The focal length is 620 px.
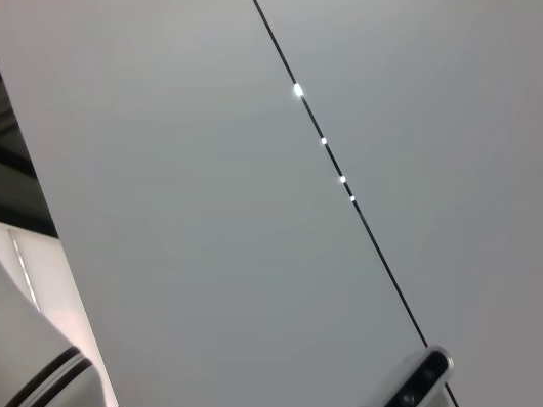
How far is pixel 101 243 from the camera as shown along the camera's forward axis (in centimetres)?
86.9

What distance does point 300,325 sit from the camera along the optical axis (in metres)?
0.791

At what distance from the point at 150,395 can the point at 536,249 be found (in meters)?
0.520

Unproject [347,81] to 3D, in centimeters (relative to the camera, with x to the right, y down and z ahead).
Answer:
(10.2, -16.4, 82.7)

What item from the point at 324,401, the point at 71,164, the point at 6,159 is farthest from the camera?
the point at 6,159

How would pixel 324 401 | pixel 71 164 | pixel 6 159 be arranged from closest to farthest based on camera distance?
pixel 324 401 → pixel 71 164 → pixel 6 159

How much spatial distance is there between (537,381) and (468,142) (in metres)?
0.296

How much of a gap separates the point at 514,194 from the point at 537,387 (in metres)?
0.227

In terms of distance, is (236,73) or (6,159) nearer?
(236,73)

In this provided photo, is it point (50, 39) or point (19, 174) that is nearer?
point (50, 39)

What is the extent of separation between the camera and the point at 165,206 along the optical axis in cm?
85.6

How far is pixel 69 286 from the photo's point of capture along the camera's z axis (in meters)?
4.918

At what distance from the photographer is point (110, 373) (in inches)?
32.96

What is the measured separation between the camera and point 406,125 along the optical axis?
80.1 centimetres

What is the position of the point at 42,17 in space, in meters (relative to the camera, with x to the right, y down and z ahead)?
(-0.344, -0.280, 0.948)

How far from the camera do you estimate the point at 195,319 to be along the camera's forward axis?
2.700 ft

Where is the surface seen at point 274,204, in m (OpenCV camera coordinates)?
(0.003, 0.001, 0.823)

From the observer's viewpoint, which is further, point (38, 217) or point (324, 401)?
point (38, 217)

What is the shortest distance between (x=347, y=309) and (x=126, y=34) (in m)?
0.506

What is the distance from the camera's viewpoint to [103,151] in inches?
35.03

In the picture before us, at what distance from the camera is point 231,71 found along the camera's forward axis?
0.866m

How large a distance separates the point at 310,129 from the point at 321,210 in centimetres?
11.1

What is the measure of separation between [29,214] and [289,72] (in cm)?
424.4
